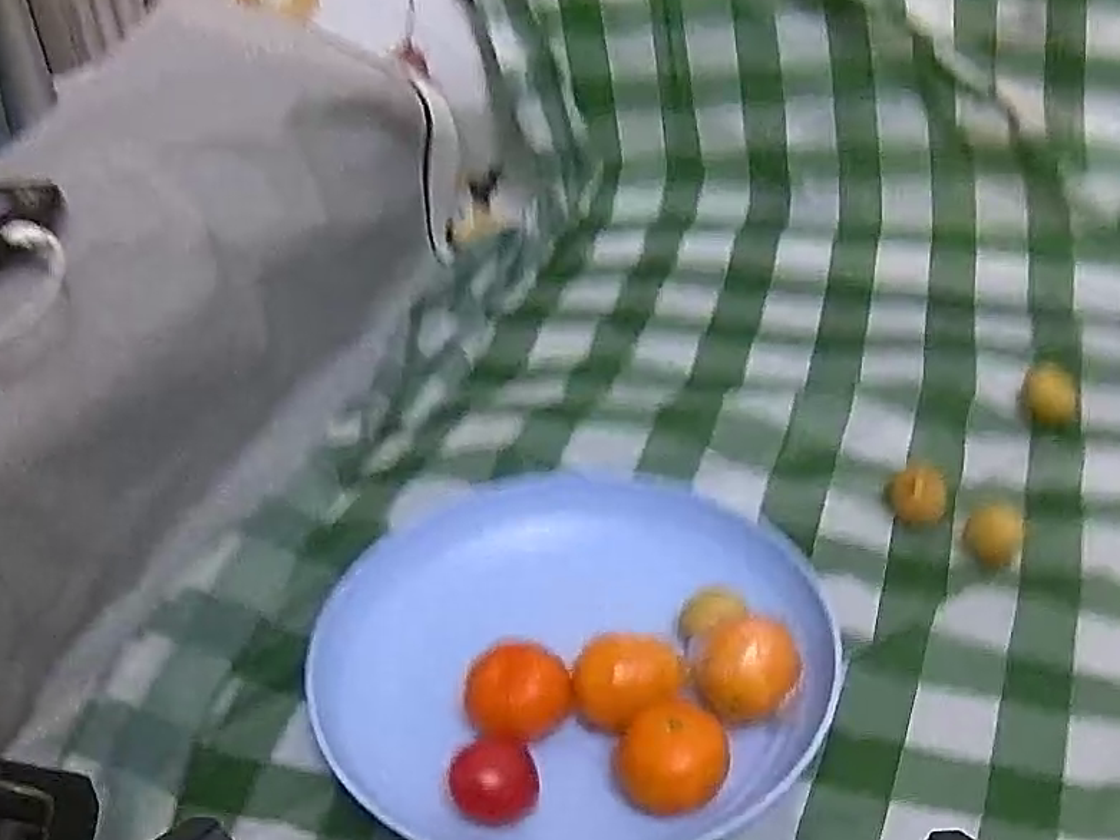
For my lab report, what is the width of the red tomato @ (494, 777)? I need it in millimetres. Roughly is fine.

Something like 31 mm.

Looking at this photo, what's the depth of the plate @ (565, 558)? I need it in millimetres. Roughly is fine.

It's 452 mm away.

Please determine how far apart the red tomato @ (494, 777) and the plate @ (565, 558) are. I need it in millimetres. Roughly is fine.

Around 123 mm, point to point.

